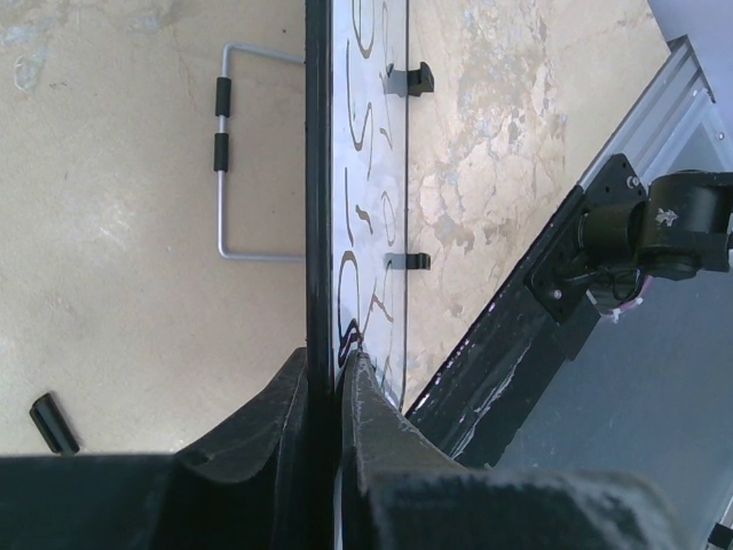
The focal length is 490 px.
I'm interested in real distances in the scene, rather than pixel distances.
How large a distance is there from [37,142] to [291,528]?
31.7cm

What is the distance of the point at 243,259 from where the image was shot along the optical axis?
35.7 centimetres

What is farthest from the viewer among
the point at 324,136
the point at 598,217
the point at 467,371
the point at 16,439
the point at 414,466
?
the point at 598,217

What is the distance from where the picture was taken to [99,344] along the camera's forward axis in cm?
31.4

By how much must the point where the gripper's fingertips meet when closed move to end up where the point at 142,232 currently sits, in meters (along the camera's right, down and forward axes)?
(-0.139, -0.054, 0.177)

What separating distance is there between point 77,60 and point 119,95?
0.030 m

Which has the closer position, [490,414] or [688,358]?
[490,414]

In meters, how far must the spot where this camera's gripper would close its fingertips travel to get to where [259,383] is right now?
0.236

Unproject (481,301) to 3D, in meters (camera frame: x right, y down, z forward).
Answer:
(0.109, 0.026, 0.470)

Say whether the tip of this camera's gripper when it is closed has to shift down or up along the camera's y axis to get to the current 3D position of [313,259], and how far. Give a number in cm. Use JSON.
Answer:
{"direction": "up", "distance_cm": 2.9}

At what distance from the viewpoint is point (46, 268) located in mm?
299

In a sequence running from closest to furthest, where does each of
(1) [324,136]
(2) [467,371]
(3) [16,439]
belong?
(1) [324,136] → (3) [16,439] → (2) [467,371]

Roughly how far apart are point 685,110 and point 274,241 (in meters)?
0.555

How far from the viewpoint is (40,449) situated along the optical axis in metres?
0.300

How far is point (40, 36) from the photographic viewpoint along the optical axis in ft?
0.968

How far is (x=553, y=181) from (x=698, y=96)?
11.11 inches

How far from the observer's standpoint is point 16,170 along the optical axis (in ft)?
0.954

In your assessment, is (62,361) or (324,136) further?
(62,361)

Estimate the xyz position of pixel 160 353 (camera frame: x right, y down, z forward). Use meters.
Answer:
(-0.141, 0.054, 0.333)

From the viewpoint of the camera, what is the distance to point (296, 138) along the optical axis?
0.375 m

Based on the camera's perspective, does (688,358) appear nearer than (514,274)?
No

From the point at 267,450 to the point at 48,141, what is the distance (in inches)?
12.11

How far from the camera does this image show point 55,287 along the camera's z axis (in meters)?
0.301

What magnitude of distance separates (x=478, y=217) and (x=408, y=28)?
17.6cm

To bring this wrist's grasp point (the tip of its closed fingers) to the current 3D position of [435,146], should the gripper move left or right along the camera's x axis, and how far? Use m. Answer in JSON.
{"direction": "right", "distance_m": 0.072}

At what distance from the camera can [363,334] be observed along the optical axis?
0.515ft

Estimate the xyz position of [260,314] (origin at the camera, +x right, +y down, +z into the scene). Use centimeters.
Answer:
(-7.9, 3.0, 36.5)
